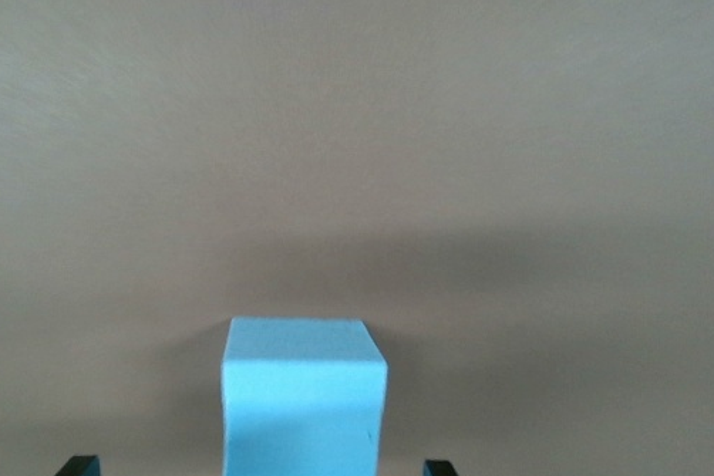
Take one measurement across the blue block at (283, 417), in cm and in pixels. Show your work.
Physical span ≈ 5.7 cm
Edges: (223, 417), (381, 419)
Span in pixels = sqrt((381 - 223)^2 + (419 - 417)^2) = 158 px
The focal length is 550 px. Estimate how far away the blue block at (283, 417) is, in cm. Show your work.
Distance from the camera = focal length * physical span / span in pixels = 550 * 5.7 / 158 = 19.8 cm
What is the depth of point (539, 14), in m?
0.244
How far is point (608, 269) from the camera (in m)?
0.267
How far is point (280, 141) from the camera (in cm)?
24.6
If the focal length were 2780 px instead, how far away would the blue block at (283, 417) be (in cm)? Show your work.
Distance from the camera = focal length * physical span / span in pixels = 2780 * 5.7 / 158 = 100.3 cm
